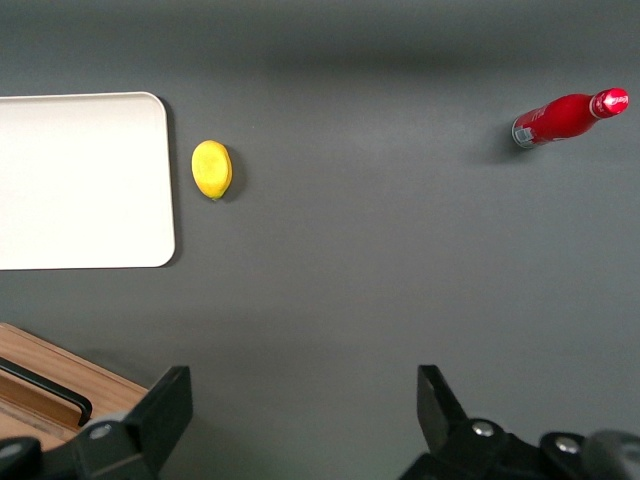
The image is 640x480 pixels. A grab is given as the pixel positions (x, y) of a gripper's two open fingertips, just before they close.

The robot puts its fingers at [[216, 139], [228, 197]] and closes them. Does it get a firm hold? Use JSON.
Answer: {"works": true}

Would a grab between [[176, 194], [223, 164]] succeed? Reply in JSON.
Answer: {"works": false, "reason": "finger_hits_object"}

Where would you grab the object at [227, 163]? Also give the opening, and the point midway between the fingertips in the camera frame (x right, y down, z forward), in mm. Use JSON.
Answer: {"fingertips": [[193, 184], [239, 153]], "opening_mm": 86, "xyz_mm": [-165, -108, 586]}

